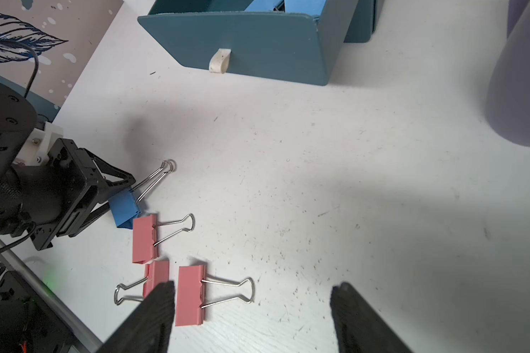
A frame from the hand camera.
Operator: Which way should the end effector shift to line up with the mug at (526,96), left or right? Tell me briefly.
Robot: For alignment with the mug at (526,96), the direction of travel is right.
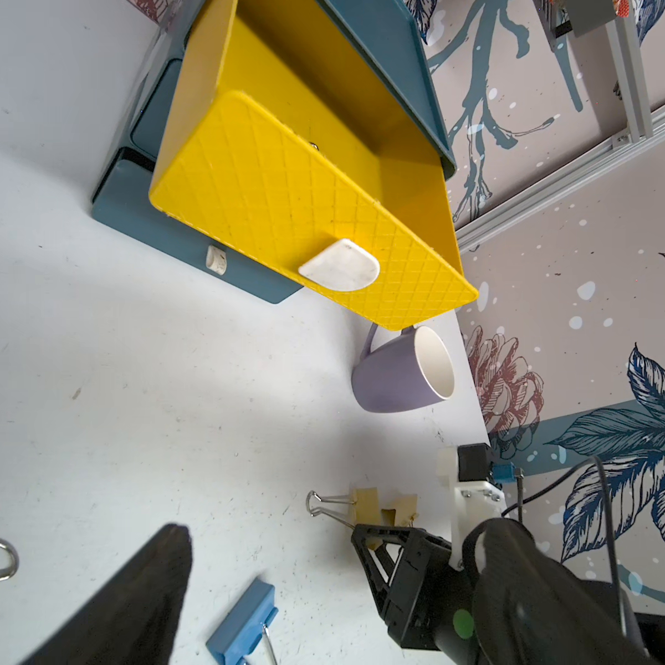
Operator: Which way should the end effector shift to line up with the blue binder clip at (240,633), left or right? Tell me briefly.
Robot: For alignment with the blue binder clip at (240,633), the direction of travel is left.
